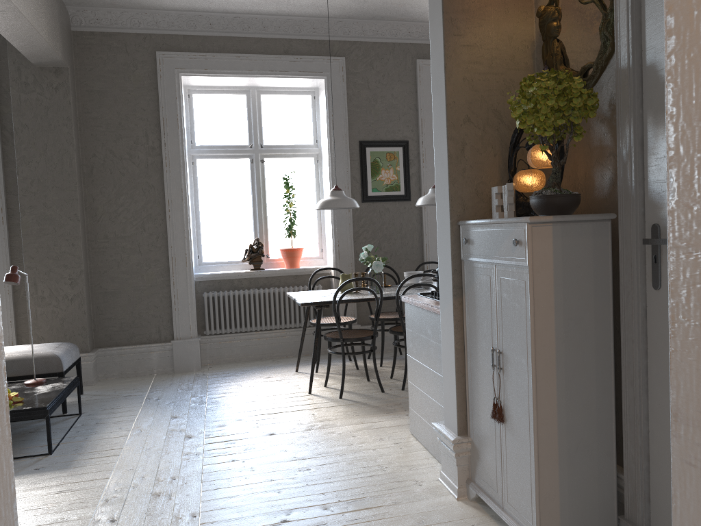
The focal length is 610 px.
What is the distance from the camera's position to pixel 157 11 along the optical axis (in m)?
5.40

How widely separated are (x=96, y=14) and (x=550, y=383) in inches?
203

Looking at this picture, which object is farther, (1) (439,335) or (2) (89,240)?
(2) (89,240)

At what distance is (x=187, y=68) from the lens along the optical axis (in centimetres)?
561

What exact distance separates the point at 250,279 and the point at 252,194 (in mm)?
887

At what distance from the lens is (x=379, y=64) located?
6110 millimetres

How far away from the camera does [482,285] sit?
2.58m

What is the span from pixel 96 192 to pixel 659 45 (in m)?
4.91

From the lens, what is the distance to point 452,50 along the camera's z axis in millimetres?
2742

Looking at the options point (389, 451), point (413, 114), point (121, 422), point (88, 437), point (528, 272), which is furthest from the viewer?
point (413, 114)

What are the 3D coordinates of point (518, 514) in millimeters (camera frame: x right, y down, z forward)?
(557, 985, 2380)

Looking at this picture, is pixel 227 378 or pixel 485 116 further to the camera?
pixel 227 378

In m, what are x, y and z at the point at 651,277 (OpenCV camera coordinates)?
(0.97, 0.05, 2.14)

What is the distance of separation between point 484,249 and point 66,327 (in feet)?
13.9

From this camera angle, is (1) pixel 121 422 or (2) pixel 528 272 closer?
(2) pixel 528 272

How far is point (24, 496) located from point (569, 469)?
2653 millimetres

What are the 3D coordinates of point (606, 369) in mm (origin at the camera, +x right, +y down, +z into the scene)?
(863, 399, 2272)

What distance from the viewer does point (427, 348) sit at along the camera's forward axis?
3345 mm

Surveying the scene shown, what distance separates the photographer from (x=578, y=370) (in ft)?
7.35

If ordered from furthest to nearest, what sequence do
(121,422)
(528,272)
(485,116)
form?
(121,422) → (485,116) → (528,272)

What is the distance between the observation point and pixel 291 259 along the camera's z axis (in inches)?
242

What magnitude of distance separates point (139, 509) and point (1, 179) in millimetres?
3730

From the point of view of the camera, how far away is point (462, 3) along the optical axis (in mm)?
2744
